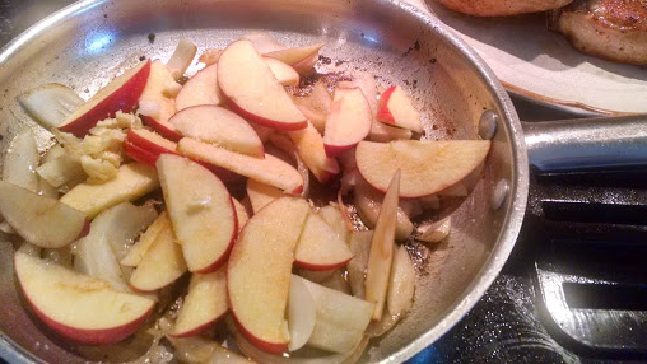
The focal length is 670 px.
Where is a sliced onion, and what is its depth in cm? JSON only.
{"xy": [50, 103], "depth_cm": 36.8}
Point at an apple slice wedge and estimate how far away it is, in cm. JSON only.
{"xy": [265, 273], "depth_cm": 29.2}
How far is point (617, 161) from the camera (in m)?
0.329
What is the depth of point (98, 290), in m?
0.292
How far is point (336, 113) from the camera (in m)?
0.367
